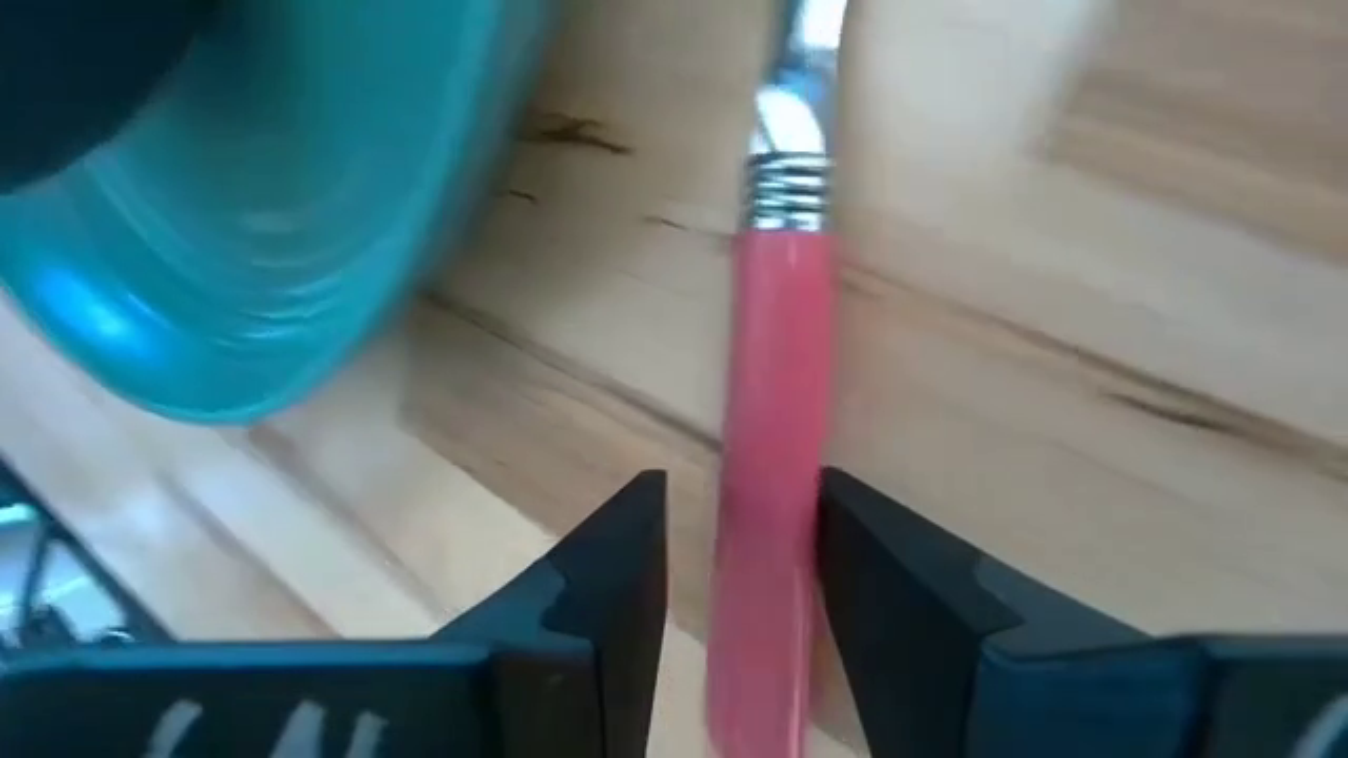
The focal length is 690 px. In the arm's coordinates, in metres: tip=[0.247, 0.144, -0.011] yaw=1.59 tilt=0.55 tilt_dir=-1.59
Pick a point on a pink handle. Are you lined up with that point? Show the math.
Pink handle: at (769, 422)
Going straight down, the gripper lands at: (749, 499)
Error right in the image ≈ 0.006 m
Error up in the image ≈ 0.018 m
Image right, in the arm's axes = (cos(yaw), sin(yaw)) = (cos(1.59), sin(1.59)) = (-0.019, 1.000)
Image up, in the arm's axes = (-sin(yaw), cos(yaw)) = (-1.000, -0.019)
Move = error right * image right + error up * image up = 0.006 * (-0.019, 1.000) + 0.018 * (-1.000, -0.019) = (-0.018, 0.006) m
New position = tip + move = (0.247, 0.144) + (-0.018, 0.006) = (0.229, 0.150) m
Length of the move = sqrt((-0.018)^2 + 0.006^2) = 0.019 m
Lined up (within 0.02 m)? 0.019 < 0.02, so yes
